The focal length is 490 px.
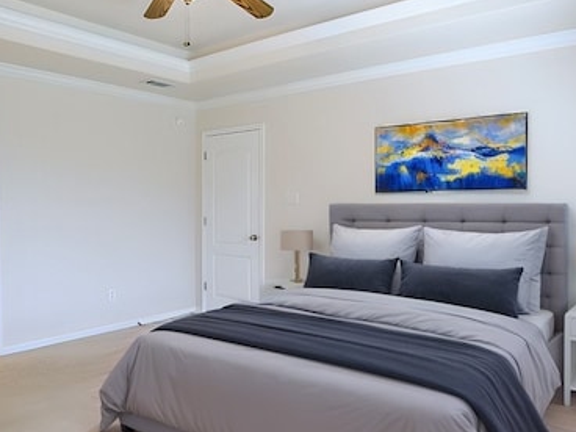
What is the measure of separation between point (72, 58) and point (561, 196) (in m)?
3.84

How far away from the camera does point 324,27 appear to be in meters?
3.75

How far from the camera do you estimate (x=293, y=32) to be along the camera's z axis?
3.95 m

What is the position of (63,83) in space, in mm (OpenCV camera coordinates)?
(-2069, -1218, 4529)

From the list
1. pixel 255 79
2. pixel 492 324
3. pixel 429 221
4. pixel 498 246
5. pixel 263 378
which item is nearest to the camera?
pixel 263 378

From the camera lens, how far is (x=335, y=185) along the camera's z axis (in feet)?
15.0

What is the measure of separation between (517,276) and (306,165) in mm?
2309

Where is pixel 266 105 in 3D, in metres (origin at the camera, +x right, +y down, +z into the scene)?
(-0.22, -1.13, 5.02)

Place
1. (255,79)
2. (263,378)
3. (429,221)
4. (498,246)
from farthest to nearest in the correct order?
1. (255,79)
2. (429,221)
3. (498,246)
4. (263,378)

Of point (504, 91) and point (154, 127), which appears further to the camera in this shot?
point (154, 127)

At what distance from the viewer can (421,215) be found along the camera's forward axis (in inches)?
154

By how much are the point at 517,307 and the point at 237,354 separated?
173 cm

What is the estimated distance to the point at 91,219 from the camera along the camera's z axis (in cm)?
478

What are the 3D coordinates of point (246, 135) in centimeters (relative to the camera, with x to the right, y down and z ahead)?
(-44, -85, 520)

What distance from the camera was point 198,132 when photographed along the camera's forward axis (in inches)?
224

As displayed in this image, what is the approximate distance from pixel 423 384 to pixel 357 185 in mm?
2681

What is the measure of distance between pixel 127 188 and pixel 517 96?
3.70 m

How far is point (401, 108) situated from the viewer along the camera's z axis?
13.5 feet

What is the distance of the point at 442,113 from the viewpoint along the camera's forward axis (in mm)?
3908

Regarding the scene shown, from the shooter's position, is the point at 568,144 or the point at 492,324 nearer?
the point at 492,324

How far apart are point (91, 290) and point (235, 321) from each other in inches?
101

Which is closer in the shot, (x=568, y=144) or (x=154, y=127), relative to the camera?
(x=568, y=144)

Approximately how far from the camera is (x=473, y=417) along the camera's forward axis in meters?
1.80
